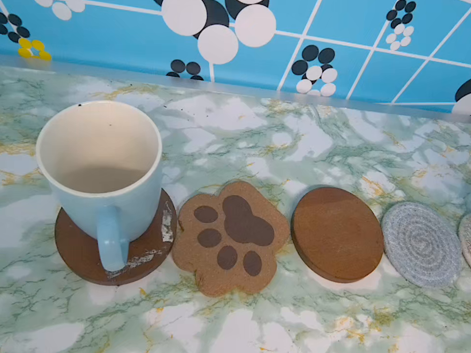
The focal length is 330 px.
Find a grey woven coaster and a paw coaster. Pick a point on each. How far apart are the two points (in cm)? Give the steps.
Grey woven coaster: at (422, 244), depth ~ 39.8 cm
Paw coaster: at (234, 228), depth ~ 35.8 cm
Gap across the image ~ 22.6 cm
Depth gap = 39.8 - 35.8 = 4.0 cm
Total distance = sqrt(gap across the image**2 + depth gap**2) = sqrt(22.6**2 + 4.0**2) = 23.0 cm
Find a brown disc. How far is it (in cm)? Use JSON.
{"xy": [335, 224], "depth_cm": 38.3}
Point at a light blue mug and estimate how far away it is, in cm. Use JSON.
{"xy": [98, 147], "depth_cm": 28.1}
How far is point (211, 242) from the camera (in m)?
0.345
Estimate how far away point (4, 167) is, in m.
0.345
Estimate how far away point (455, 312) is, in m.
0.369
